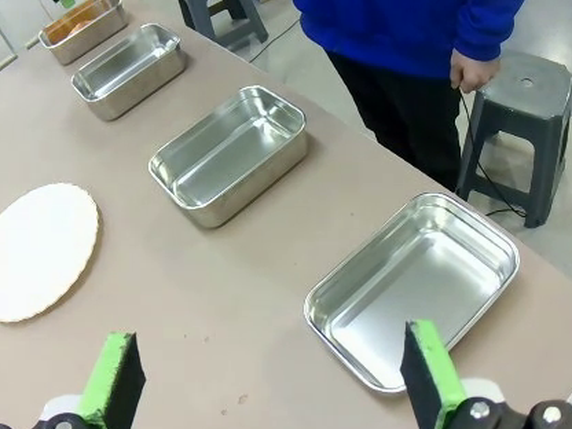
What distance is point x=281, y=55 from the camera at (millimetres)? Point x=281, y=55 is at a depth of 2215mm.
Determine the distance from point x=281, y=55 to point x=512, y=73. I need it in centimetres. A straight line from point x=281, y=55 to point x=512, y=73 would be 122.5cm long.
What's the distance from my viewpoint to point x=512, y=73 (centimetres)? From the lens, point x=512, y=73 is about 123.3cm away.
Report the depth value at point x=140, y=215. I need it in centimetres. From where the picture was taken, point x=140, y=215 is about 62.4cm away.
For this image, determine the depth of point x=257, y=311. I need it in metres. Looking through the camera, point x=257, y=311 is about 0.508m away.
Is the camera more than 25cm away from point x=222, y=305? Yes
